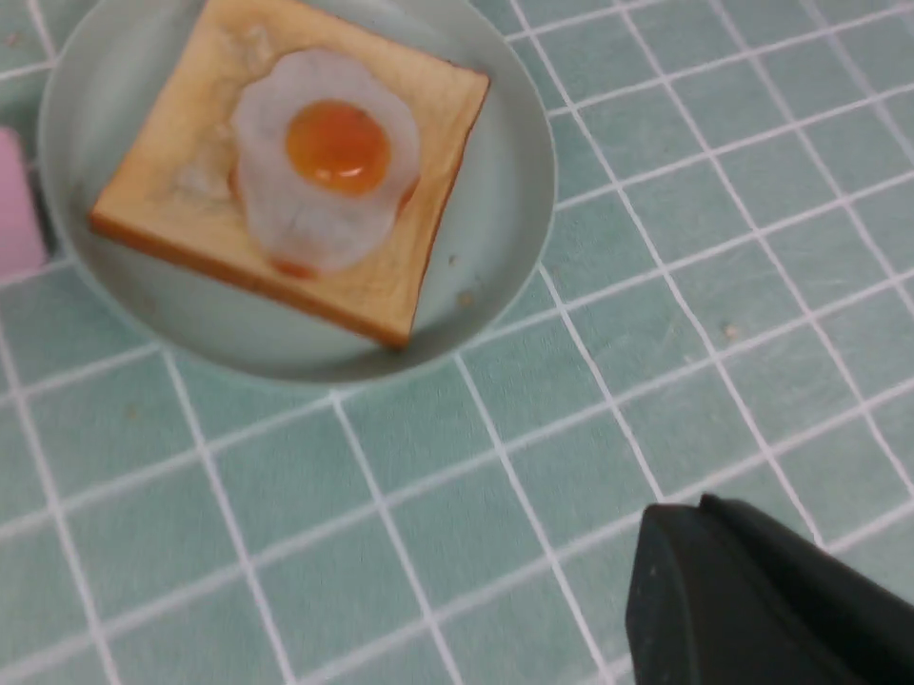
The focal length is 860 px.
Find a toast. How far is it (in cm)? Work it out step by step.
Pixel: (186, 229)
Opposite edges: (156, 102), (443, 211)
Size in pixels = sqrt((443 - 156)**2 + (211 - 102)**2) = 307 px
Actual size ~ 11.1 cm
Distance from the camera = focal length * actual size / size in pixels = 860 * 11.1 / 307 = 31.1 cm
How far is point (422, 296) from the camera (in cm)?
32.0
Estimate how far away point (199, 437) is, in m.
0.291
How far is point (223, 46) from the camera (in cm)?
32.4
